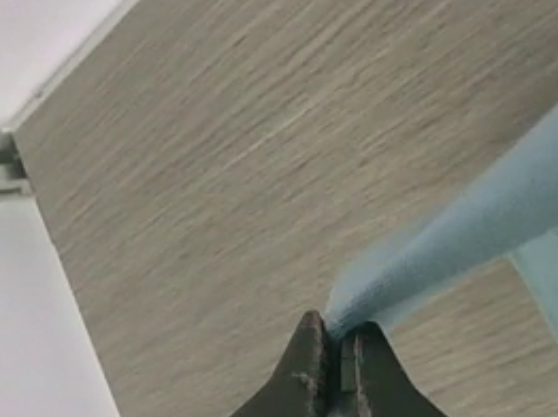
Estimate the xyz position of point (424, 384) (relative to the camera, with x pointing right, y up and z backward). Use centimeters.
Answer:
(4.9, -5.9, -27.6)

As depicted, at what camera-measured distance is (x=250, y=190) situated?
321 millimetres

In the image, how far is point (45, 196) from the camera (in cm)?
41.5

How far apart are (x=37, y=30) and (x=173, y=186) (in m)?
0.097

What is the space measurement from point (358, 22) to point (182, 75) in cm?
8.9

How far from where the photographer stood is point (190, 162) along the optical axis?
1.121ft

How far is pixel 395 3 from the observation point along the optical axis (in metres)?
0.267

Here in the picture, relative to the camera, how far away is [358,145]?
0.930ft

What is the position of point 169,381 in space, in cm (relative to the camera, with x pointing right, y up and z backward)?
(-4.7, -7.6, -36.9)

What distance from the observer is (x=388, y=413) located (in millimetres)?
97

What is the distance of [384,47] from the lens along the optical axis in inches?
10.68

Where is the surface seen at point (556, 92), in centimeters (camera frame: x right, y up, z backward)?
(7.9, 3.3, -23.3)

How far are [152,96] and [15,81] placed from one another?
3.91 inches

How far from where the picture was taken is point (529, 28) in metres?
0.237

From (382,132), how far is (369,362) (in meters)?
0.165

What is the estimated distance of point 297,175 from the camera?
30.4 cm

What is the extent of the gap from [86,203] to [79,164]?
0.70 inches
